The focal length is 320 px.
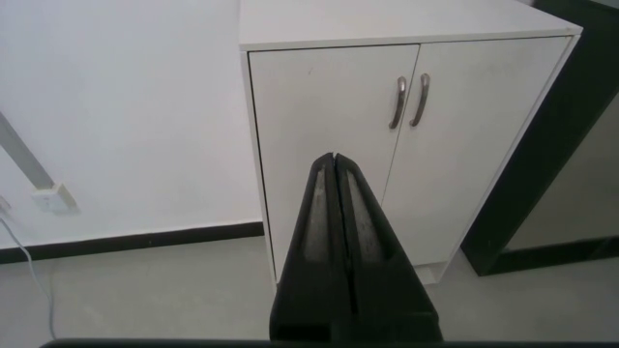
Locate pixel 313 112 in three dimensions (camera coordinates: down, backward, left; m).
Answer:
(-0.097, -0.475, -0.007)

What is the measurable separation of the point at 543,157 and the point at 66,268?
1.374 meters

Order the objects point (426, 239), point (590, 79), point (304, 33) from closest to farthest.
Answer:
point (304, 33), point (590, 79), point (426, 239)

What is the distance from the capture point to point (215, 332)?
0.875 metres

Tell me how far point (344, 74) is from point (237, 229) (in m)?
0.742

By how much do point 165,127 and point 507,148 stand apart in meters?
0.754

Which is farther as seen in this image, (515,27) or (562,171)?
(562,171)

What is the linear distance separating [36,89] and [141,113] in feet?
0.672

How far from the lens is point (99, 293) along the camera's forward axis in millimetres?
942

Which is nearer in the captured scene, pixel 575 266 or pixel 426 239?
pixel 426 239

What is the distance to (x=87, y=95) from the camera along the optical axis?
0.691 m

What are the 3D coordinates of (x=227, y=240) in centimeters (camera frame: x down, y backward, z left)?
(21.1, -106.9, 27.4)

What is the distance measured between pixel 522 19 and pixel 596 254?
982 millimetres

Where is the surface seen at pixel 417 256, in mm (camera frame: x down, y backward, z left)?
(210, -839, -287)

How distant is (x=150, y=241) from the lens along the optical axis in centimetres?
101.9

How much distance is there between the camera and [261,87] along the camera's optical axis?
0.430 metres

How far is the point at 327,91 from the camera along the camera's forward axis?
0.456 metres

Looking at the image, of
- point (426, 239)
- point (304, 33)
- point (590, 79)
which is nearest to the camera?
point (304, 33)

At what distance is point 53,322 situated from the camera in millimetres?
889

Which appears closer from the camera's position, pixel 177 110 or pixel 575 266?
pixel 177 110

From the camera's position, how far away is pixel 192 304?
3.038 ft

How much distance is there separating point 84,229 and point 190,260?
0.324 metres

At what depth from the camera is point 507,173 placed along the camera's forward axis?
0.830m
